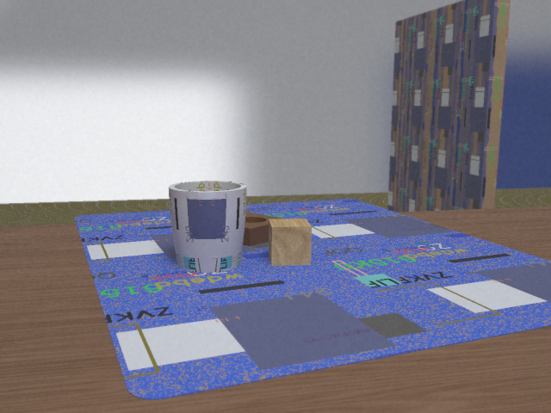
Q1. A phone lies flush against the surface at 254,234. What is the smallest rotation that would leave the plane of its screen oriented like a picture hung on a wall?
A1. approx. 0 degrees

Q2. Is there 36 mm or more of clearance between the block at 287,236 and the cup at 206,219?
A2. nope

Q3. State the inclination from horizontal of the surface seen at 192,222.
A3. approx. 86 degrees

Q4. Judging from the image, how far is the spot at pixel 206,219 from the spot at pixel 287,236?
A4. approx. 67 mm

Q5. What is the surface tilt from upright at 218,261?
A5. approx. 8 degrees

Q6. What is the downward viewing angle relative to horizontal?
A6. approx. 10 degrees

